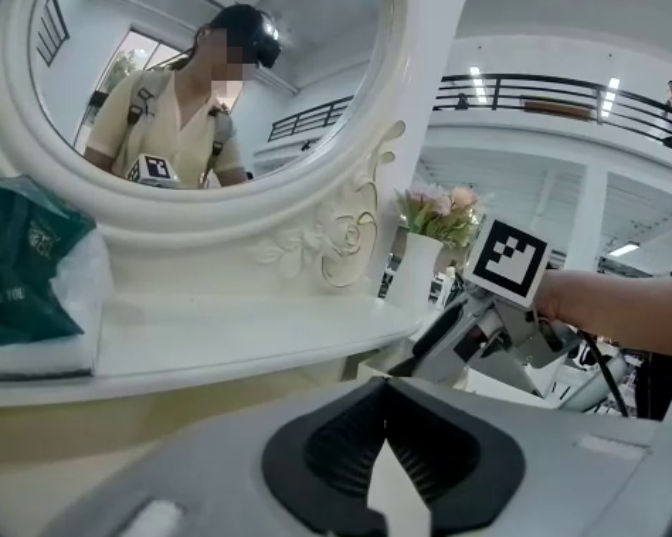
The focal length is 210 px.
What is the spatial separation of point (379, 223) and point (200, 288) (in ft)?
0.98

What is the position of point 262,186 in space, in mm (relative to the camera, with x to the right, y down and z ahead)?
(-78, -85, 219)

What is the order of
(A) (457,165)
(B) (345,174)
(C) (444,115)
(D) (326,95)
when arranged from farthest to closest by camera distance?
(D) (326,95) → (A) (457,165) → (C) (444,115) → (B) (345,174)

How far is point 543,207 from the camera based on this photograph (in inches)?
87.39

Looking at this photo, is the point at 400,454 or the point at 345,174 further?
the point at 345,174

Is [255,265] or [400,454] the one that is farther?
[255,265]

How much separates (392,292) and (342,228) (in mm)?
193

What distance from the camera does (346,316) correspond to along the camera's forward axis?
0.28m

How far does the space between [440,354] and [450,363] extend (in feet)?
0.04

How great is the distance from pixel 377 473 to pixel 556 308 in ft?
0.77

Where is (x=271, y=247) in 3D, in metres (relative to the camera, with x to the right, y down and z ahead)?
(-0.078, -0.025, 0.259)

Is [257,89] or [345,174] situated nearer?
[345,174]

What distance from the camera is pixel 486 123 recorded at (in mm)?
1700

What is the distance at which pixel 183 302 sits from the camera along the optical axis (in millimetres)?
192

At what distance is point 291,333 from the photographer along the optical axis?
0.20 meters

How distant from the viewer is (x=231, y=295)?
0.24m

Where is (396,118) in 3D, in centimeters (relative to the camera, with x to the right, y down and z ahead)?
(9.0, -25.3, 30.6)

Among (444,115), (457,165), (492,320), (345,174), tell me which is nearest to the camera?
(492,320)

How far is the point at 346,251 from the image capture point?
31.9 centimetres

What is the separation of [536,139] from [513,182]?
2.904 feet

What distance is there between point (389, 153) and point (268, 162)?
4.89m

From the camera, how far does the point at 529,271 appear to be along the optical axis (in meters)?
0.13

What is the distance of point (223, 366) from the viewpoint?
13.1 cm
